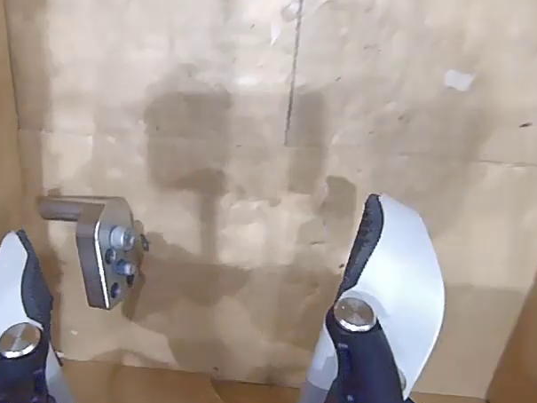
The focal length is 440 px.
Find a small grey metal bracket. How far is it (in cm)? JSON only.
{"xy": [107, 261], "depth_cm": 16.6}
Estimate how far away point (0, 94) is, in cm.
16.2
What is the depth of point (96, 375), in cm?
20.7
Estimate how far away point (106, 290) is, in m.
0.167
